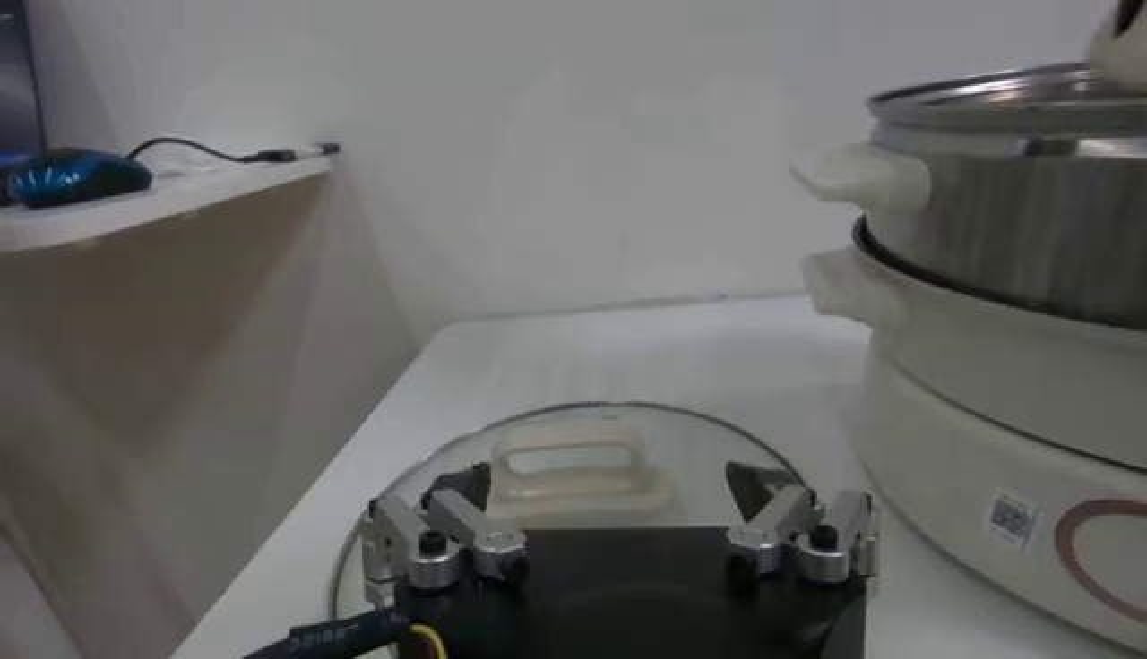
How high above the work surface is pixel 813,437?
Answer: 0mm
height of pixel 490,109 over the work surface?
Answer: 230mm
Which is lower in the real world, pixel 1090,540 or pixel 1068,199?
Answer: Pixel 1090,540
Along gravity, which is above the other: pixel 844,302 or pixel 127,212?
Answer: Pixel 127,212
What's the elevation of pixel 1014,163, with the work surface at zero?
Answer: 198mm
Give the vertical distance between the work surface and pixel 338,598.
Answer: 0mm
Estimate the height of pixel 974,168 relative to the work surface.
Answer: 195mm
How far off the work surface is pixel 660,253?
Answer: 59mm
